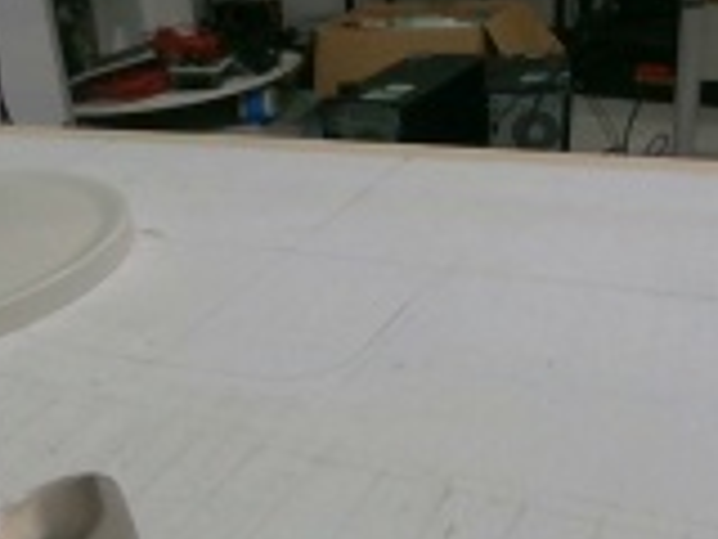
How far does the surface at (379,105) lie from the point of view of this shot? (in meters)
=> 1.815 m
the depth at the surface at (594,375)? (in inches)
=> 12.0 in
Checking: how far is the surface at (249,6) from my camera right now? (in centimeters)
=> 355.2 cm
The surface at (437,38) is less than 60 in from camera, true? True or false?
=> false
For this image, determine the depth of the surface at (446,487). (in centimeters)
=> 25.8 cm
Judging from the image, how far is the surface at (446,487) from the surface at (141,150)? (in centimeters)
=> 38.0 cm
